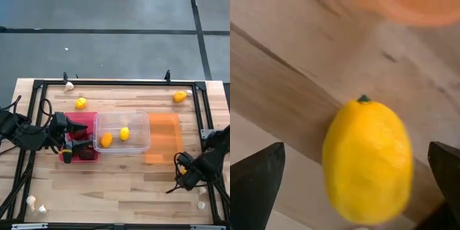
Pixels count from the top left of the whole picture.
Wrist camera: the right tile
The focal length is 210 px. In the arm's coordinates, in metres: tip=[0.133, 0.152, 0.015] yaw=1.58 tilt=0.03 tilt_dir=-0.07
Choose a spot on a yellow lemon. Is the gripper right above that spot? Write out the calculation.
Yellow lemon: at (368, 162)
Spot straight below the gripper: (361, 150)
Offset right in the image ≈ 0.003 m
Offset up in the image ≈ 0.001 m
Image right, in the arm's axes = (cos(yaw), sin(yaw)) = (cos(1.58), sin(1.58)) = (-0.009, 1.000)
Image up, in the arm's axes = (-sin(yaw), cos(yaw)) = (-1.000, -0.009)
Move = offset right × image right + offset up × image up = 0.003 × (-0.009, 1.000) + 0.001 × (-1.000, -0.009) = (-0.001, 0.003) m
New position = tip + move = (0.133, 0.152) + (-0.001, 0.003) = (0.132, 0.155) m
Distance to move = √((-0.001)² + 0.003²) = 0.003 m
Lined up (within 0.02 m)? 0.003 < 0.02, so yes
